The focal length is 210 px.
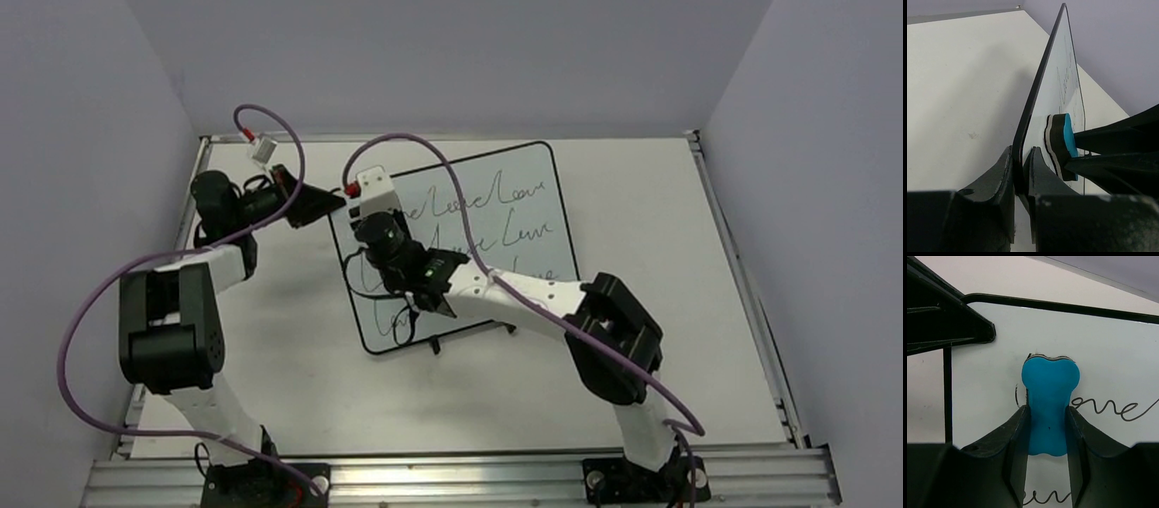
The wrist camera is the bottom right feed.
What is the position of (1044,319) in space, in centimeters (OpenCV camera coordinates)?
(0.8, -4.3, 14.2)

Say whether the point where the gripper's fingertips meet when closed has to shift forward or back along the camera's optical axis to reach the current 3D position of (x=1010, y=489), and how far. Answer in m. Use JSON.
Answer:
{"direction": "back", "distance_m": 0.071}

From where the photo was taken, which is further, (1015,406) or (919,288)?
(1015,406)

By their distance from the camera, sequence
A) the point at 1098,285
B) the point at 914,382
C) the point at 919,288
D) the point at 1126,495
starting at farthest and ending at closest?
the point at 1098,285
the point at 914,382
the point at 919,288
the point at 1126,495

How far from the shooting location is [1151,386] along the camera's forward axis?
0.503 ft

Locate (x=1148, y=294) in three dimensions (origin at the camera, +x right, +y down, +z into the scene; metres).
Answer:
(0.261, -0.199, 0.443)

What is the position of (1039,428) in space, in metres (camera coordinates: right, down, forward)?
(0.005, 0.032, 0.145)

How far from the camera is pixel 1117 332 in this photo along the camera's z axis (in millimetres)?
142

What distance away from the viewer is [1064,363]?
5.30 inches

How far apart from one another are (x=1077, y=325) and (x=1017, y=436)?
0.09m

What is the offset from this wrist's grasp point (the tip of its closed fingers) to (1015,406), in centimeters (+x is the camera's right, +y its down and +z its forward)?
(-2.1, 0.0, 1.3)

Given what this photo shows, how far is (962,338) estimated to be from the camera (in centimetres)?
14.4

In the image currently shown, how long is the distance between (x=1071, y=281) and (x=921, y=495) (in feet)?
1.57

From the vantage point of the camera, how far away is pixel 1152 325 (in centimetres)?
14.1

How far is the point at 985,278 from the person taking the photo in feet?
1.41

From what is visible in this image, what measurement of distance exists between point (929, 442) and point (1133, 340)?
29.5 cm

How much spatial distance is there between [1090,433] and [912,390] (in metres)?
0.32

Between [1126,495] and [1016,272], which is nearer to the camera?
[1126,495]

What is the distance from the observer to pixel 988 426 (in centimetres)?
16.2

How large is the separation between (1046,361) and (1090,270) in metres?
0.42

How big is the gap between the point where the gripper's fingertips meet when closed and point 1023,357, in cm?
3.9

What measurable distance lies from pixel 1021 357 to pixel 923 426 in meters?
0.23

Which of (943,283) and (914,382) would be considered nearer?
(943,283)

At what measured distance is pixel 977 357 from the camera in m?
0.15

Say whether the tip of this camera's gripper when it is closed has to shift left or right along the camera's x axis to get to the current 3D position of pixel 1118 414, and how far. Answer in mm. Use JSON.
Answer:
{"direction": "right", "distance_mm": 60}

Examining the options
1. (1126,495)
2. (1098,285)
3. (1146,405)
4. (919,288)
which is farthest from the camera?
(1098,285)

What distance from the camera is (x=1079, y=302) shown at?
0.41 m
